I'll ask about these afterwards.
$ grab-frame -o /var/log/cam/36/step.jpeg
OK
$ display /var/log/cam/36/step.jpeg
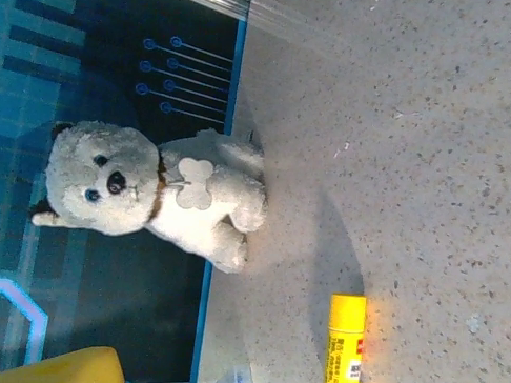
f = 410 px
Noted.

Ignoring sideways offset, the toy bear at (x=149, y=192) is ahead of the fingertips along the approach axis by 11.7 in.
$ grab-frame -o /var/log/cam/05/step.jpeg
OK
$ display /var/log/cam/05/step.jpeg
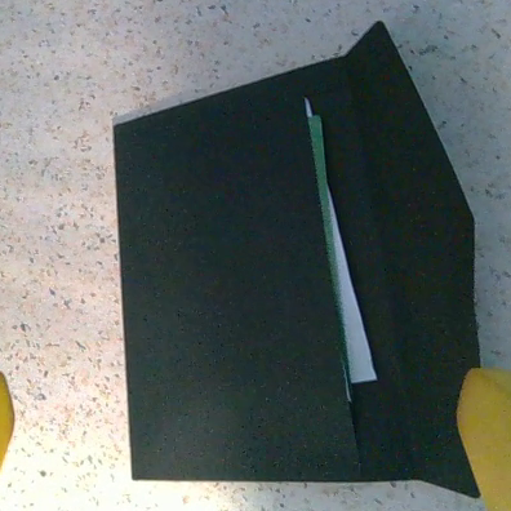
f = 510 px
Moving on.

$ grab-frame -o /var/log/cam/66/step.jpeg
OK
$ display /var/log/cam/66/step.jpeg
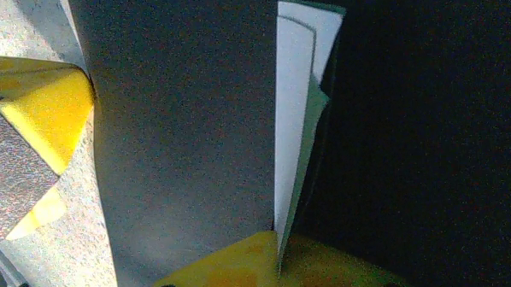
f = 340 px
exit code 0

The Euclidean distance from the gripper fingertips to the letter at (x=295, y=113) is 1.7 in.
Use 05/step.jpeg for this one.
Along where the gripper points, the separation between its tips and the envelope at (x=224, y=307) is 4.6 in.
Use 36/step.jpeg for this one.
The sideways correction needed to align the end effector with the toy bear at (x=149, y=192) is 6.5 in left.
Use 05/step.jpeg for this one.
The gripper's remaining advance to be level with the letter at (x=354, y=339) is 3.6 in.
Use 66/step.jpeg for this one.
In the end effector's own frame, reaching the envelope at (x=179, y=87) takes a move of 1.2 in left, 1.5 in up and 1.1 in forward.
